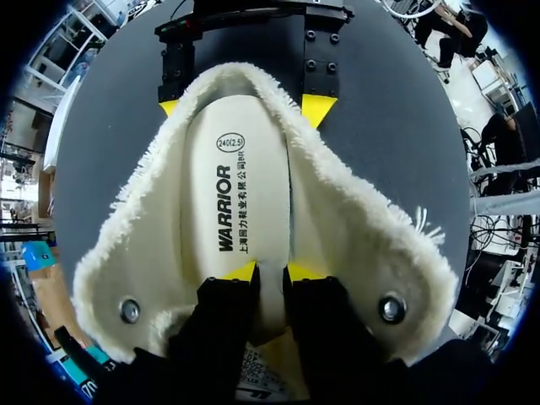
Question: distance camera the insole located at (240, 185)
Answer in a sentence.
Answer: The camera is 3.7 inches from the insole located at (240, 185).

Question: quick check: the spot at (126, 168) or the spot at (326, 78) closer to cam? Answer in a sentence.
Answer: The spot at (326, 78) is closer.

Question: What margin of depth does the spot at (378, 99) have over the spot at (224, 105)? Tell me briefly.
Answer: Roughly 1.1 inches.

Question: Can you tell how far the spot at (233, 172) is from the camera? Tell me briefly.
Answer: Approximately 3.7 inches.

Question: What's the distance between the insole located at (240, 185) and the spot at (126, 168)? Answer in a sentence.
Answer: That's roughly 5.0 inches.

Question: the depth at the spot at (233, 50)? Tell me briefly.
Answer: Estimated at 5.1 inches.

